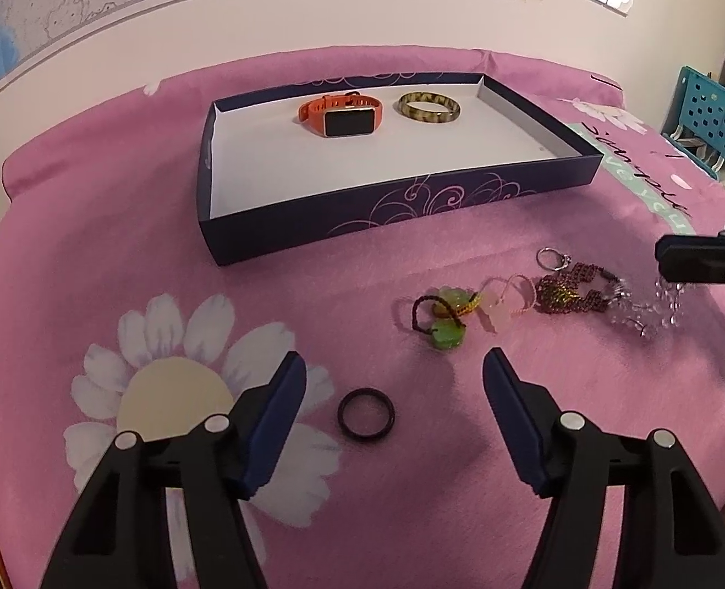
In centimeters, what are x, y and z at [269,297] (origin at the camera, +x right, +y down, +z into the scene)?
(-4.6, 0.2, 16.3)

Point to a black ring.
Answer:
(365, 414)

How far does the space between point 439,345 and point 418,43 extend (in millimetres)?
400

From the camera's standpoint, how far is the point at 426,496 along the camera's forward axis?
108mm

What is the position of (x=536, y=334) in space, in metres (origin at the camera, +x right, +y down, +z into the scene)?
(0.084, 0.021, 0.150)

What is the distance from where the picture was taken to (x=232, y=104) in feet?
0.85

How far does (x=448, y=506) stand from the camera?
10.5 centimetres

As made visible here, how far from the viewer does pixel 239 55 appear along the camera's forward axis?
301 mm

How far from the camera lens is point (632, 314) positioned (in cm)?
15.4

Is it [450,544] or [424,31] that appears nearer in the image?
[450,544]

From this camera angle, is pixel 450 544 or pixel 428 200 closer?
pixel 450 544

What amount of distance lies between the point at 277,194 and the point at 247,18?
26.0cm

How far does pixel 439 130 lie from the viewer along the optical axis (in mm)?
270

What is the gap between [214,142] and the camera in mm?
241

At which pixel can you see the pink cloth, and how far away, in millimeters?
(116, 266), 174 millimeters

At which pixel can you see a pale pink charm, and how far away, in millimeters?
(501, 304), 160 millimeters

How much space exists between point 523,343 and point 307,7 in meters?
0.40

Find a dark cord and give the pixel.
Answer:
(444,318)

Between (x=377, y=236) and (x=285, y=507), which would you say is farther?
(x=377, y=236)

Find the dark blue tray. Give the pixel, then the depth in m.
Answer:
[391, 214], 0.188 m

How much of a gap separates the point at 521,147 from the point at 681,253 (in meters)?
0.20

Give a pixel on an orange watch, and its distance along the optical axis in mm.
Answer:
(345, 116), 241 mm

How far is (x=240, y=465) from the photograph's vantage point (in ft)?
0.23
